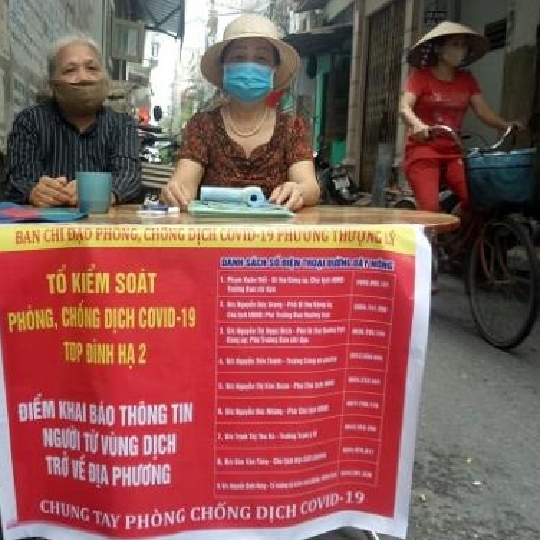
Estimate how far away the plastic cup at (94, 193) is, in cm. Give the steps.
Edge pixels: (94, 172), (94, 214)
Real size: about 12.0 cm
Apparent size = 214 - 172 = 42 px
Focal length: about 670 px
Depth = focal length * real size / apparent size = 670 * 12.0 / 42 = 191.4 cm
